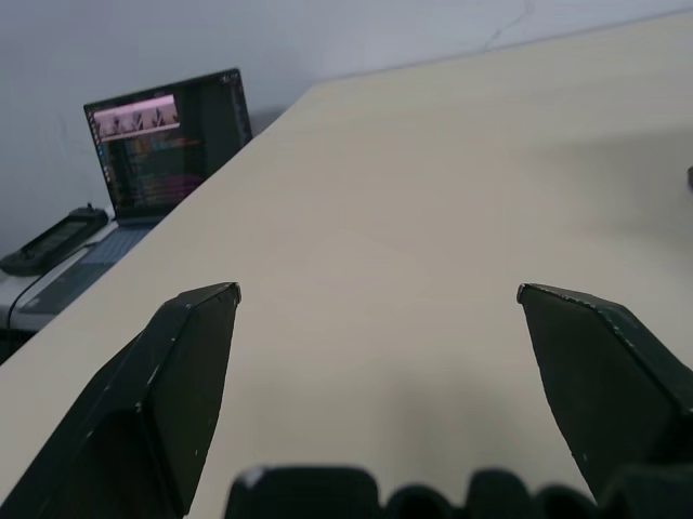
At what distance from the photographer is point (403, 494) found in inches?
2.49

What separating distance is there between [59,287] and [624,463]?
799 millimetres

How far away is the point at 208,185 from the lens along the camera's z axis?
17.55 inches

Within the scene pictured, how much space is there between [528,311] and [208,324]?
2.86 inches

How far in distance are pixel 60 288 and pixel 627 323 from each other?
79.2cm

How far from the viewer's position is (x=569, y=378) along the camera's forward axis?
0.083 m

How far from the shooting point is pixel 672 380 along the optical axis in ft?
0.202

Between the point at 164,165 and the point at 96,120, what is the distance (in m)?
0.154

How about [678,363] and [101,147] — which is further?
[101,147]

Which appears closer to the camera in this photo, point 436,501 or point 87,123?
point 436,501

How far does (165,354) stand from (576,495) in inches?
2.54

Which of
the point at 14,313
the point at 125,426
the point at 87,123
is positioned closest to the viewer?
the point at 125,426

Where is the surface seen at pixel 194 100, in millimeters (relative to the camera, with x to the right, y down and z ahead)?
(-274, -291, 763)

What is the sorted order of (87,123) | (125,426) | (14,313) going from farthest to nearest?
1. (87,123)
2. (14,313)
3. (125,426)

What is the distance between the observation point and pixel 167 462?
0.211 ft

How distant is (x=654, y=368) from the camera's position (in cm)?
6.4

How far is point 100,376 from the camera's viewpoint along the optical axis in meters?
0.062

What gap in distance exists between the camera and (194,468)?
2.89 inches

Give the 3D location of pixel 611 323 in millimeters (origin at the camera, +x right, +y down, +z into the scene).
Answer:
(45, 11, 71)

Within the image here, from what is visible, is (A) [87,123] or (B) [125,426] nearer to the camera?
(B) [125,426]

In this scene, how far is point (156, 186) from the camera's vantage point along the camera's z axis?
0.830m

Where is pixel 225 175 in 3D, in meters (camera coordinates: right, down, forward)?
(-0.130, -0.092, 0.458)
